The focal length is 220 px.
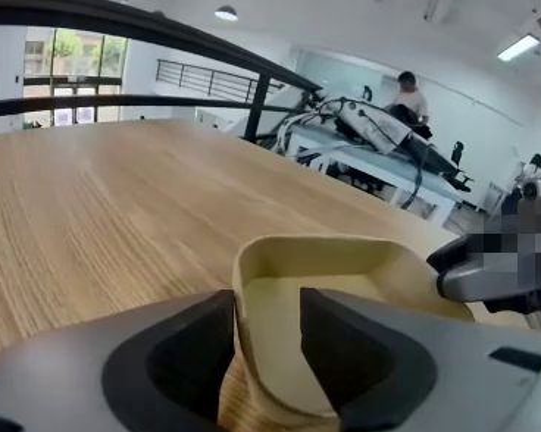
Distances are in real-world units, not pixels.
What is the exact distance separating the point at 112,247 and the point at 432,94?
582.8 centimetres

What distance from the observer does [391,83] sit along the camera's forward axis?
165.08 inches

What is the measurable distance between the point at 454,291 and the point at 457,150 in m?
5.26

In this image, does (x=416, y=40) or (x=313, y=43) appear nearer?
(x=416, y=40)

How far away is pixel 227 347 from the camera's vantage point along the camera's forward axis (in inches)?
3.76

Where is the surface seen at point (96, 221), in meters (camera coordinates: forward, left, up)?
(0.171, 0.154, -0.009)

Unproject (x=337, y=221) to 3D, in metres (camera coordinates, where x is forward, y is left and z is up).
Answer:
(0.300, -0.091, -0.008)

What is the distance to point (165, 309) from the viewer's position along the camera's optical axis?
0.255 ft

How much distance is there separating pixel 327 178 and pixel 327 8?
5.65 metres

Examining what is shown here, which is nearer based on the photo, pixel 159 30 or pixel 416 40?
pixel 159 30

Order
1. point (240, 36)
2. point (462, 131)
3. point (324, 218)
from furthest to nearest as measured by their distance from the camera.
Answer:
point (240, 36) > point (462, 131) > point (324, 218)

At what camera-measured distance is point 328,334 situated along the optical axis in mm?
85

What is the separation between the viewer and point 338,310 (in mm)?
83

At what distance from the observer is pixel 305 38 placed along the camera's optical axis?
4.25 metres

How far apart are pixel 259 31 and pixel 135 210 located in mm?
6274

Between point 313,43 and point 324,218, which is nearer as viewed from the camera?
point 324,218

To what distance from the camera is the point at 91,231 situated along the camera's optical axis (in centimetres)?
16.0

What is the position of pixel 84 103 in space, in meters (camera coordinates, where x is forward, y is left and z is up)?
(0.406, 0.459, 0.258)

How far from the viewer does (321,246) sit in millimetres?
159

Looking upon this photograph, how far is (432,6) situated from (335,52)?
2.31 meters

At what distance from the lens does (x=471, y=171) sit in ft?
13.43

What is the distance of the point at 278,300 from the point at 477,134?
6.08 metres

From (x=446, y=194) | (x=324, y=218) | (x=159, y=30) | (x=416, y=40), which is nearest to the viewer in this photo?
(x=324, y=218)
